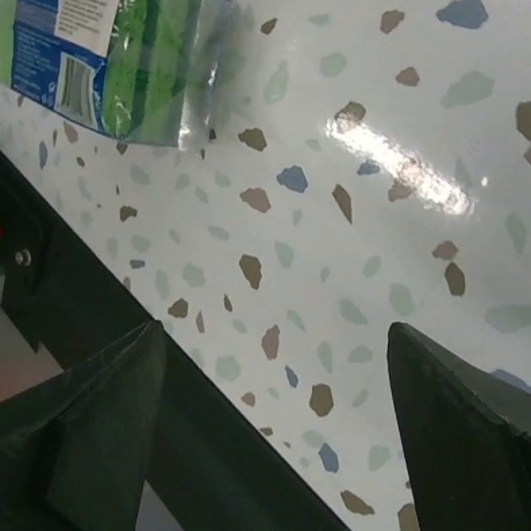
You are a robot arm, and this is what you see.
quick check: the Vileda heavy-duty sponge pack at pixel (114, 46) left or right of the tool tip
left
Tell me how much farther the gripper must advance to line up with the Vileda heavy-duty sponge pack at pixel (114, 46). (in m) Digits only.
0.14
